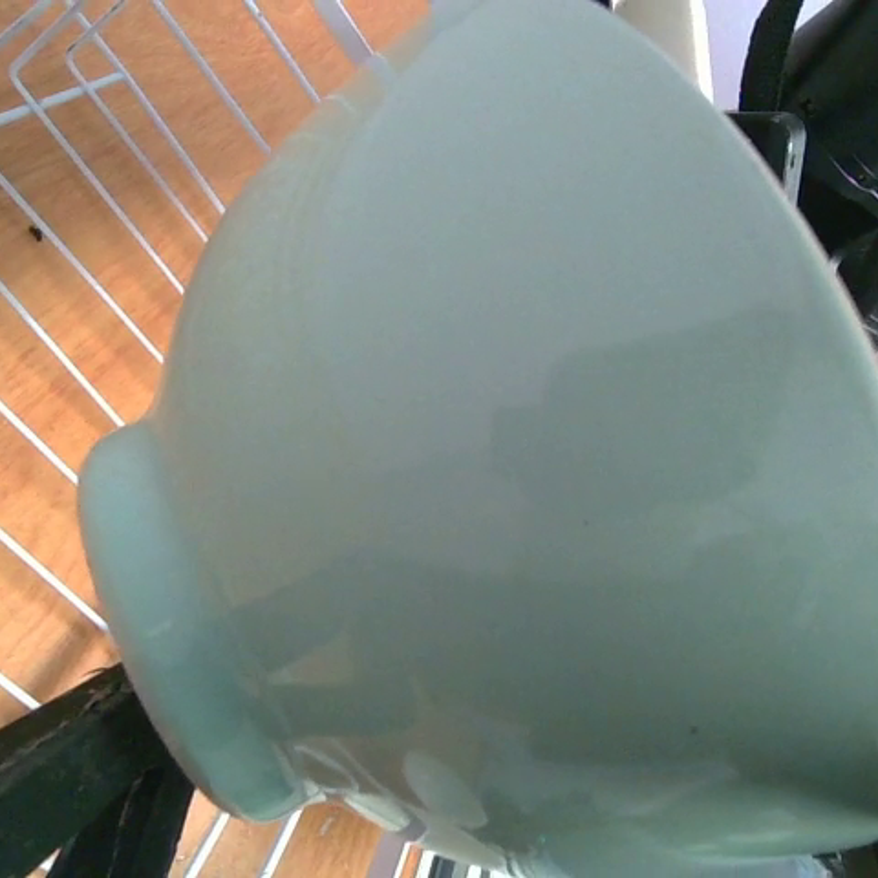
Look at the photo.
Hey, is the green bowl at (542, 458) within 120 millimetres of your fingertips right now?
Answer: Yes
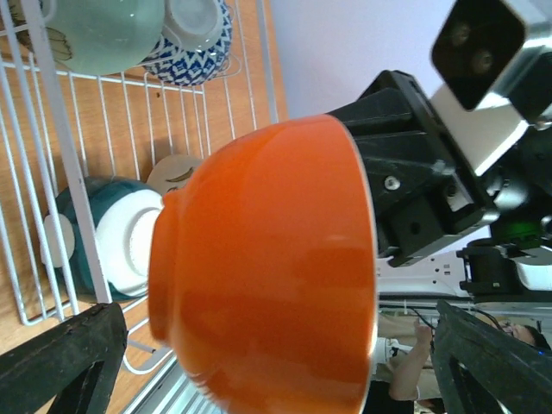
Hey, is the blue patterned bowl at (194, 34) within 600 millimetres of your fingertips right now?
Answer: Yes
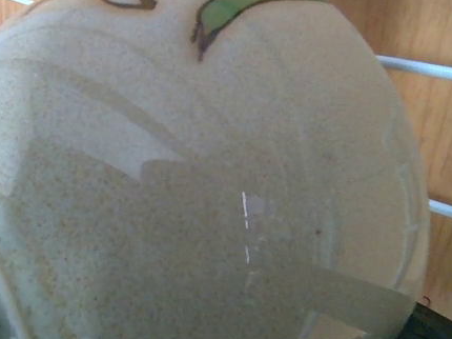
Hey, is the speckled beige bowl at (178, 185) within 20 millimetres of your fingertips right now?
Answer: No
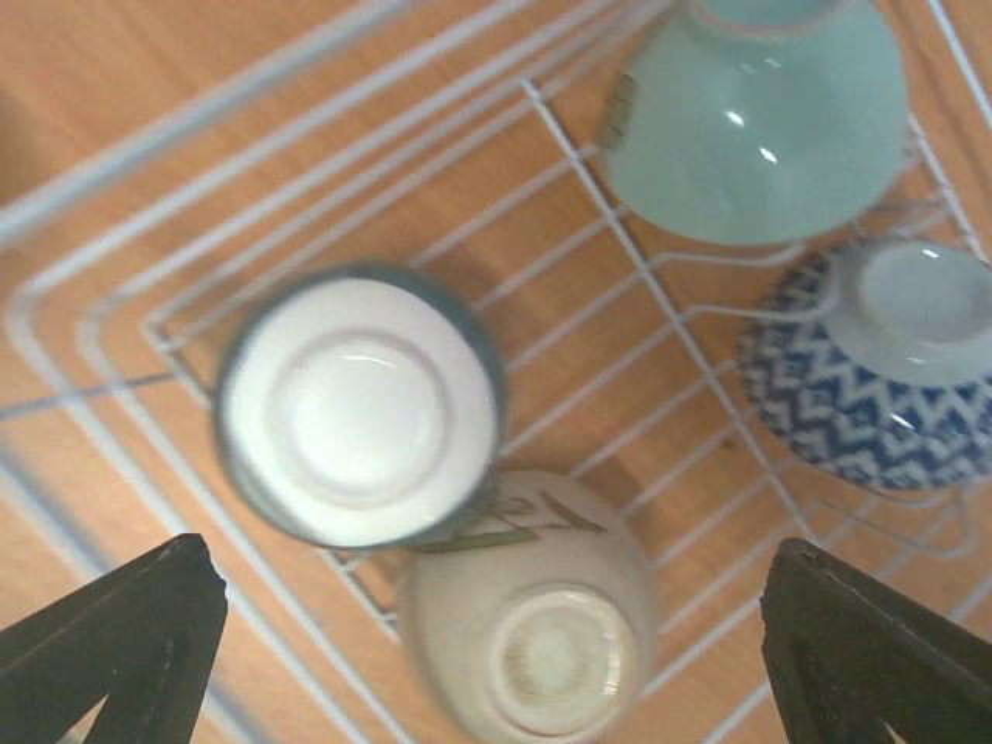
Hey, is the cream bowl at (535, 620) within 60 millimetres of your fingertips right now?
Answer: No
